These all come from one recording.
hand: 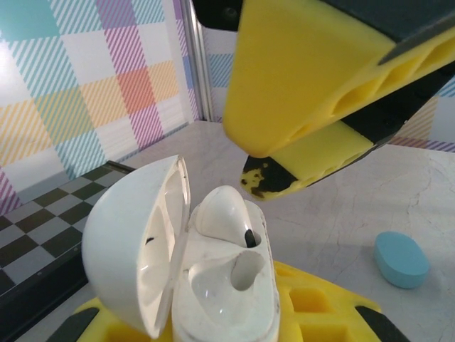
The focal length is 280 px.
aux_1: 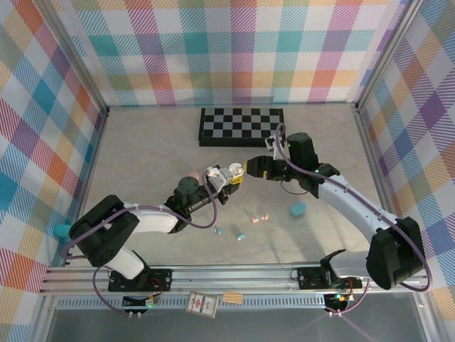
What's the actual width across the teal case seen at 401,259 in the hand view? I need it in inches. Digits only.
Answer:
1.9
